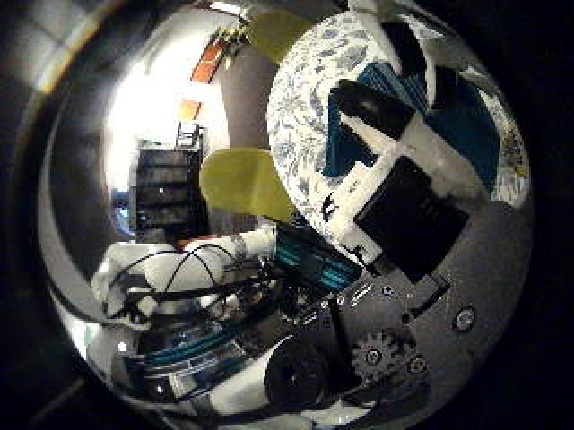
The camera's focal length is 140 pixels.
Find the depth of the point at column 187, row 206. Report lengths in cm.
~304.8 centimetres

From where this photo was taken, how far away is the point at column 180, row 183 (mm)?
~2906 millimetres

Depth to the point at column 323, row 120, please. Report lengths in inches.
~11.5 inches

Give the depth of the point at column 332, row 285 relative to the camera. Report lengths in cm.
~40.0 centimetres

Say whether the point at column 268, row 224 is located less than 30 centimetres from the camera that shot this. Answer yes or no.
No

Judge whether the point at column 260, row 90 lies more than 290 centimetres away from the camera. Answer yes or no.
No

